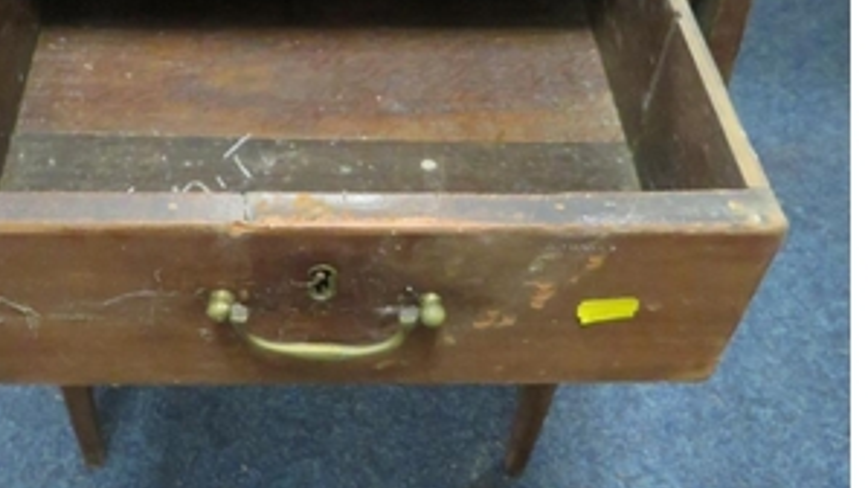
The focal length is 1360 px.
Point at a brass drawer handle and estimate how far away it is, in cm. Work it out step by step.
Position in the image: (329, 352)
Endpoints: (207, 315), (439, 326)
Size in the image = √((439 − 207)² + (326 − 315)²) = 232 px
Actual size ≈ 10.3 cm
Distance from the camera = focal length × actual size ÷ size in the image = 1360 × 10.3 ÷ 232 = 60.4 cm
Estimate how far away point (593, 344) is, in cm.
62.8
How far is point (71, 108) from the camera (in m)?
0.840
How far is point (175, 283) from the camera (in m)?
0.603
